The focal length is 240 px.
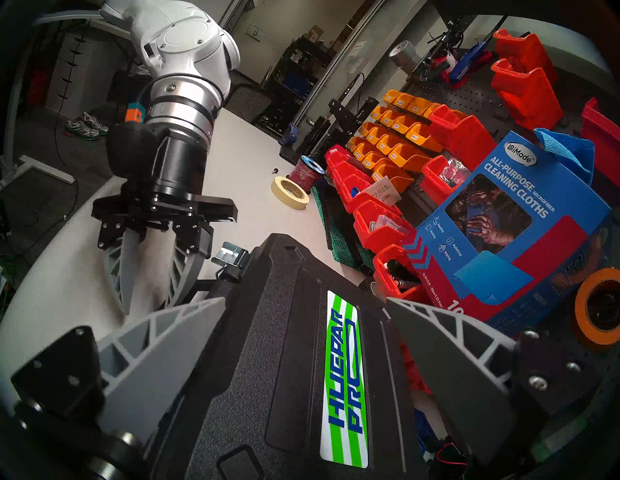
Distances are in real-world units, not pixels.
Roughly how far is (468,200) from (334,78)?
2.033 m

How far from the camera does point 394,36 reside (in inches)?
47.25

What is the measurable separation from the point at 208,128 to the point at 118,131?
0.102 meters

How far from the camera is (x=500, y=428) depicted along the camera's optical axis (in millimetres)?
42

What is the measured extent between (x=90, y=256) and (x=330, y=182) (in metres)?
0.773

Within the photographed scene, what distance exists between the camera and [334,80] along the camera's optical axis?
1.843 m

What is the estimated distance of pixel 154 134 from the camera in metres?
0.172

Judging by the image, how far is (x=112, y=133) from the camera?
150 mm

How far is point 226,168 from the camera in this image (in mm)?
564

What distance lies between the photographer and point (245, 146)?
759 mm

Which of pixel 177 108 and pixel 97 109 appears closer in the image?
pixel 177 108

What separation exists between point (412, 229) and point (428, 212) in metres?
0.072

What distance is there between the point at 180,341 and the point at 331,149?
905mm

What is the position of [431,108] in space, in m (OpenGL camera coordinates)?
(0.360, 0.374, -0.621)

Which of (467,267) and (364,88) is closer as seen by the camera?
(467,267)

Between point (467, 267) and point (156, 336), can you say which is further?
point (467, 267)

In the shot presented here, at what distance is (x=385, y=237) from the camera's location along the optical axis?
1.568 ft

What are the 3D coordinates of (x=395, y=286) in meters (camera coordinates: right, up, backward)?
(0.147, -0.079, -0.378)

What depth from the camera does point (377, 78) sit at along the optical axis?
4.351 ft

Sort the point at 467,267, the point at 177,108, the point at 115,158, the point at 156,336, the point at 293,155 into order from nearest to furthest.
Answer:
the point at 156,336, the point at 115,158, the point at 177,108, the point at 467,267, the point at 293,155

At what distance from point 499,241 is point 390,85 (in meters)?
1.332

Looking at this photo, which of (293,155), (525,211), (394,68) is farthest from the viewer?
(394,68)

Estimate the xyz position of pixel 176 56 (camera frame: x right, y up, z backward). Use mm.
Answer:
(-141, 199, -219)
